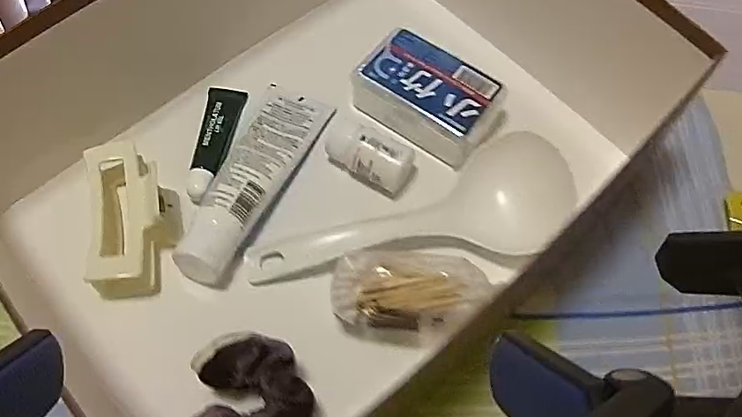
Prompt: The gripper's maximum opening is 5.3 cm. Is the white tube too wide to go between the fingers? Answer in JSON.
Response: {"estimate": false}

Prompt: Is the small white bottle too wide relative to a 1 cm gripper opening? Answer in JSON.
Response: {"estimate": true}

